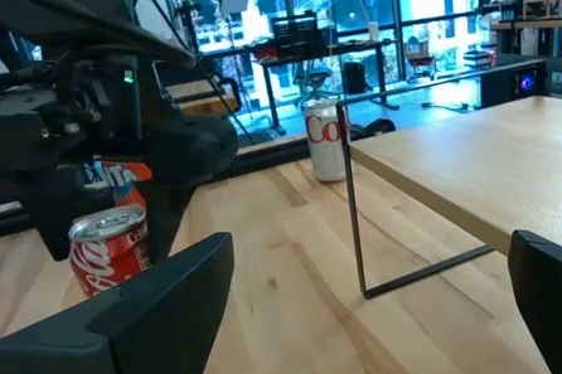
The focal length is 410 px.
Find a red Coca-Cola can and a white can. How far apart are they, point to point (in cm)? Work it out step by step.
Red Coca-Cola can: pixel (121, 242), depth ≈ 28.7 cm
White can: pixel (323, 130), depth ≈ 64.0 cm
Offset in the image plane ≈ 17.8 cm
Depth offset = 64.0 - 28.7 = 35.3 cm
Distance = sqrt(offset in the image plane^2 + depth offset^2) = sqrt(17.8^2 + 35.3^2) = 39.5 cm
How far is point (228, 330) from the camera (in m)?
0.37
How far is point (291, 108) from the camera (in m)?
3.98
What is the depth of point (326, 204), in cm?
57.5
